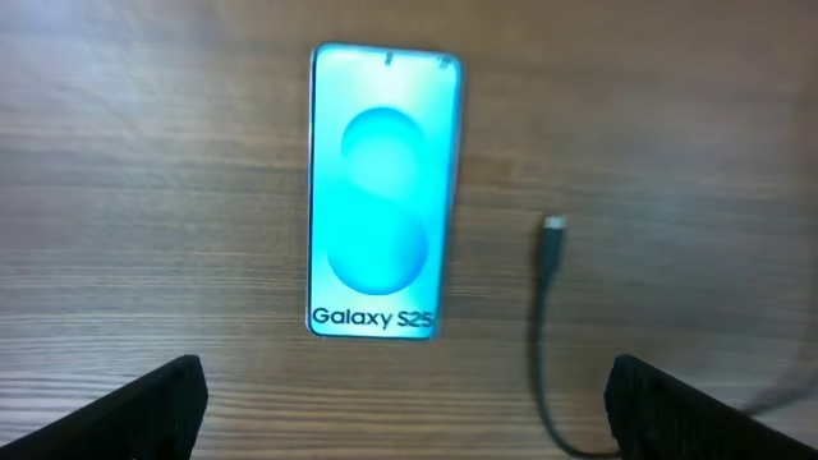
Up/down to aim the gripper at the phone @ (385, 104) (camera frame) ... Up.
the phone left or right of hand ... Left.
remaining stroke from the gripper tips to the phone ... 13 centimeters.
